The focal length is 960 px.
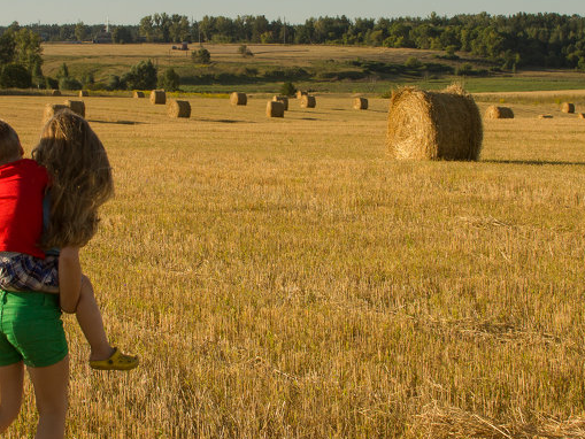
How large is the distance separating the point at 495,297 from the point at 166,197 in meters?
8.43

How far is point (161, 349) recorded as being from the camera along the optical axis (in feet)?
23.7

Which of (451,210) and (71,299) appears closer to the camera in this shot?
(71,299)

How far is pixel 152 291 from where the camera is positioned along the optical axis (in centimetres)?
912

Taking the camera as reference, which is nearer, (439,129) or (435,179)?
(435,179)

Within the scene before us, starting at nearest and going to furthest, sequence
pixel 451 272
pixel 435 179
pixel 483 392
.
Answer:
pixel 483 392, pixel 451 272, pixel 435 179

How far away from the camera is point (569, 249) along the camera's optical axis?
11.5 metres

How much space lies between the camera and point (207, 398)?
6134 millimetres

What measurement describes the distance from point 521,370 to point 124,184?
12.6 meters

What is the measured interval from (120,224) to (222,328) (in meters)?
5.60

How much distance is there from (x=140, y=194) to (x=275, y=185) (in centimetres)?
275

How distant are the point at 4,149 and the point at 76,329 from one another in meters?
3.52

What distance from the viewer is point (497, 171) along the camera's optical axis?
20751 mm

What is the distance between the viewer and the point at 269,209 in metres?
15.0

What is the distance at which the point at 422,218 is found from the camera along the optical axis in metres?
13.9

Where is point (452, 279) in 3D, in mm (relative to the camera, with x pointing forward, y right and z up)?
(9715, 1583, -596)

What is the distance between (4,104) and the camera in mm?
59050

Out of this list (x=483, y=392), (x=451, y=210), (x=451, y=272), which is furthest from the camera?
(x=451, y=210)

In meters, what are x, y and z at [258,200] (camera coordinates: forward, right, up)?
(15.87, -0.57, 0.32)

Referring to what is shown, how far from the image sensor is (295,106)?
2515 inches

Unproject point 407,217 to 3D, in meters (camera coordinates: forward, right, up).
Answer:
(14.04, 1.65, 0.03)

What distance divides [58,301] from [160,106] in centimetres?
5343

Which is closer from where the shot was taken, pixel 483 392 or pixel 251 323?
pixel 483 392
